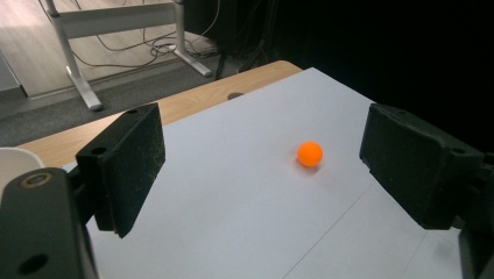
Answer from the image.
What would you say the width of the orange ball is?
3.7 cm
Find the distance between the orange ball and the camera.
38.9 cm
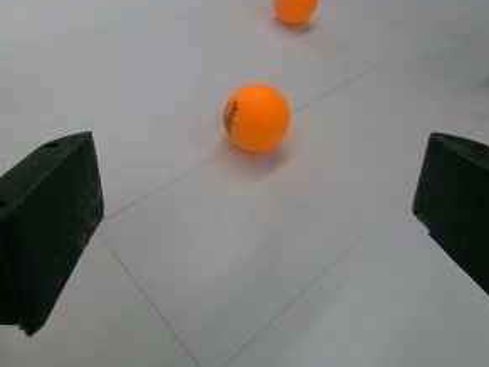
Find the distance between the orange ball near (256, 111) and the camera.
20.1 cm
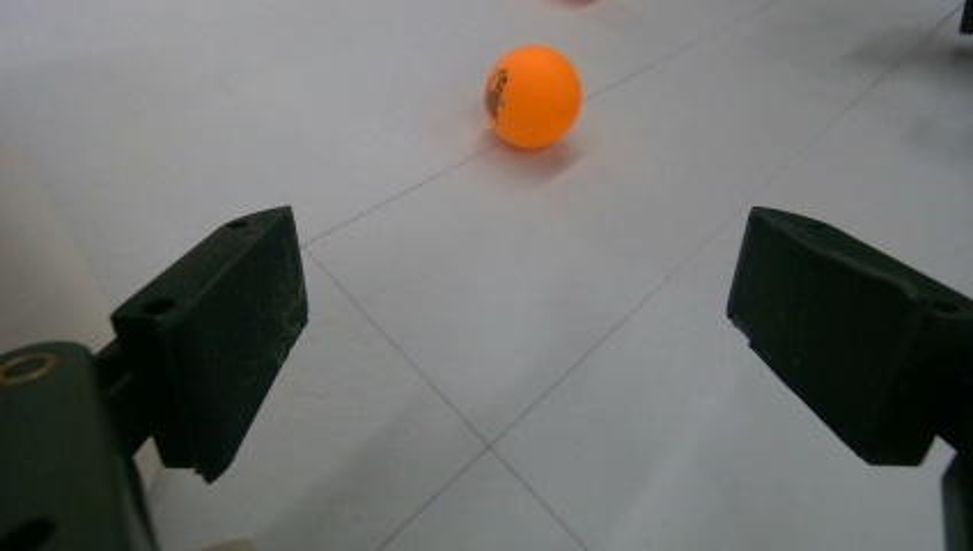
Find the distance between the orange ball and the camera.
18.8 cm
